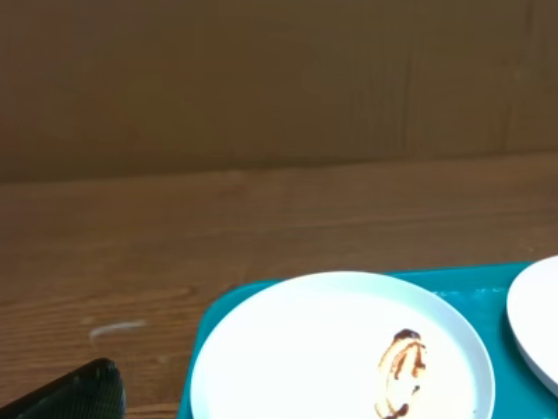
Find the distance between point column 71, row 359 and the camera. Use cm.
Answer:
34.6
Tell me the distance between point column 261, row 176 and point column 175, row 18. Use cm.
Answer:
21.0
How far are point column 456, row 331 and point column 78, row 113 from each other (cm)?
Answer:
53.4
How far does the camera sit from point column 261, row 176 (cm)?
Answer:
60.7
